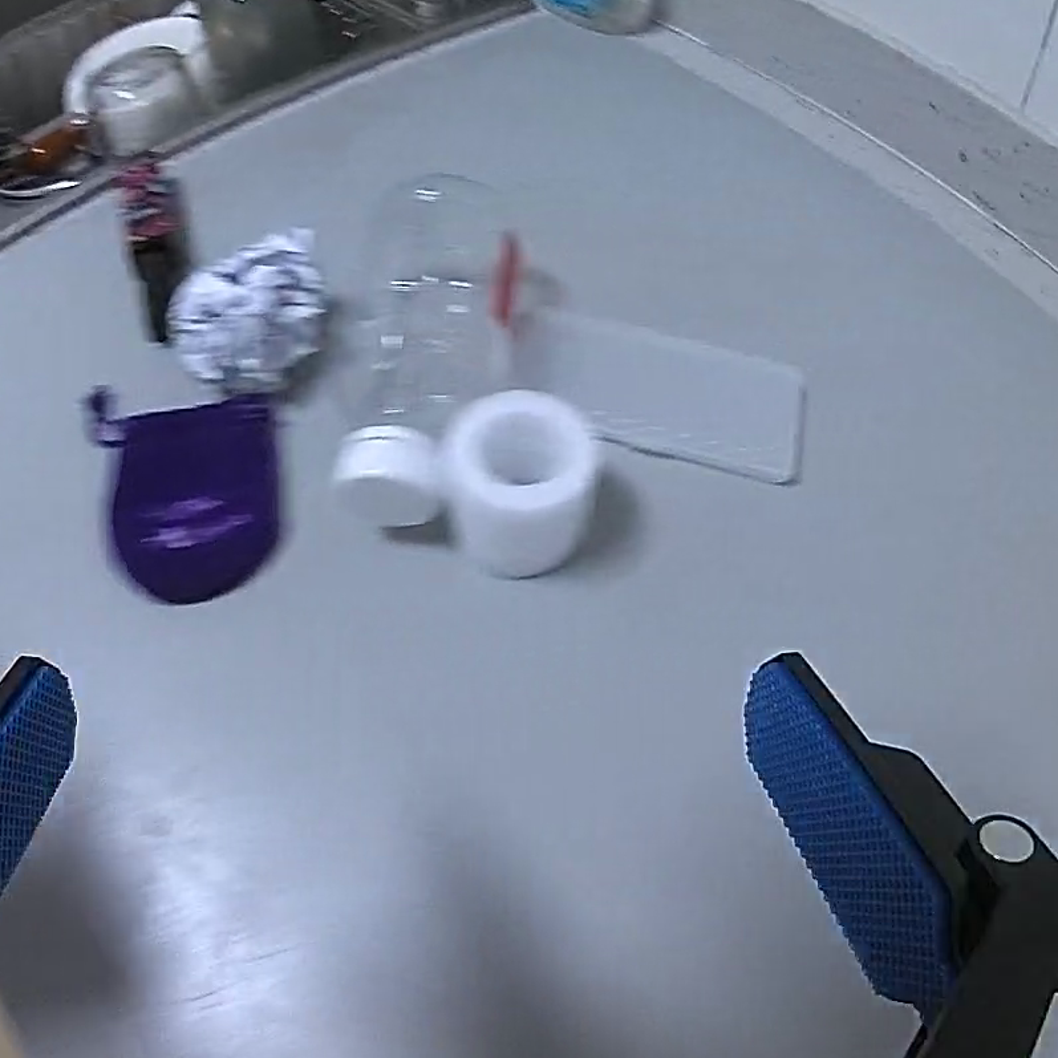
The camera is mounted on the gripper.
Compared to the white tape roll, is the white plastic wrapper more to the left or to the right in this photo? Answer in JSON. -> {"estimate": "left"}
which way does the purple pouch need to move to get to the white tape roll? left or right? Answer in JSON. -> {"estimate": "right"}
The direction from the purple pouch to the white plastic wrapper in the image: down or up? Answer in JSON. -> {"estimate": "up"}
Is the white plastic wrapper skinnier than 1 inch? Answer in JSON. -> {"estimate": false}
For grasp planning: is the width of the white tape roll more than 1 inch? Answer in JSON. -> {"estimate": true}
